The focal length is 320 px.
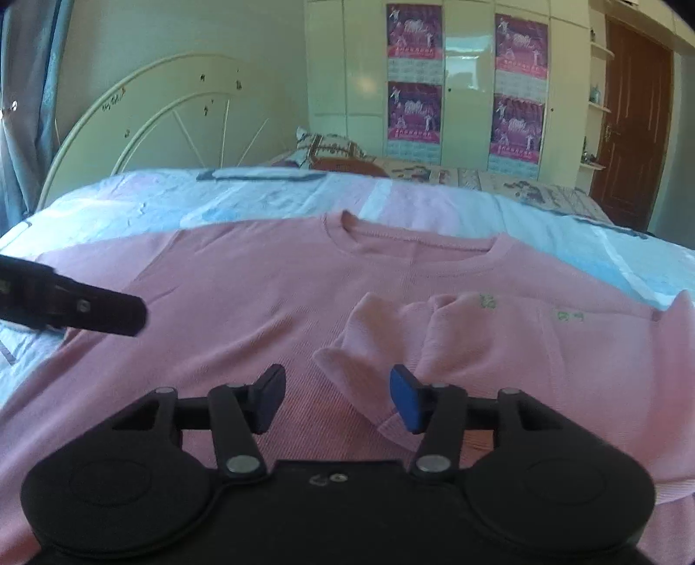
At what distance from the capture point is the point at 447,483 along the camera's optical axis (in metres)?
0.052

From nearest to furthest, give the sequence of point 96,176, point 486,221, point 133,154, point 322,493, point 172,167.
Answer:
point 322,493 → point 486,221 → point 96,176 → point 133,154 → point 172,167

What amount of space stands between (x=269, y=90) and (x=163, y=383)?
6.305 ft

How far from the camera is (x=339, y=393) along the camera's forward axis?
17.1cm

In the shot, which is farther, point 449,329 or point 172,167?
point 172,167

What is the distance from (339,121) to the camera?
2175 mm

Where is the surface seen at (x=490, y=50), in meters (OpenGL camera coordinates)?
(1.012, 1.674, -1.537)

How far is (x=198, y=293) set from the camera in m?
0.251

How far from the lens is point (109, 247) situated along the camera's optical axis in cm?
33.8

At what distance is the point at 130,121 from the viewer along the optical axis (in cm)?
82.3

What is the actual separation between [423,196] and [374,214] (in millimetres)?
96

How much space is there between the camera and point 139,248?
1.065 feet

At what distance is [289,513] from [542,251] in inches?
13.74

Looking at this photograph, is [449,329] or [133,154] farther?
[133,154]

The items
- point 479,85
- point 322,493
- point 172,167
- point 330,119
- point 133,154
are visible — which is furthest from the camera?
point 330,119

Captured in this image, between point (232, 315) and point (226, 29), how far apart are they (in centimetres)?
170.8

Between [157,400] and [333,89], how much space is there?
2.504 m

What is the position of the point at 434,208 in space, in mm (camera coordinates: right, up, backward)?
(118, 112, -387)

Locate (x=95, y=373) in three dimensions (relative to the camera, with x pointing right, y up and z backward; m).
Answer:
(-0.179, -0.056, -0.180)

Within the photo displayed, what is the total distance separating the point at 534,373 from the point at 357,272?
160 millimetres

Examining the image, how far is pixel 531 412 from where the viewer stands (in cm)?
7.5

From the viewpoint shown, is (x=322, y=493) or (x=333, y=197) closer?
(x=322, y=493)

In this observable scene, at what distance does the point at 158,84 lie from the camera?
0.873m
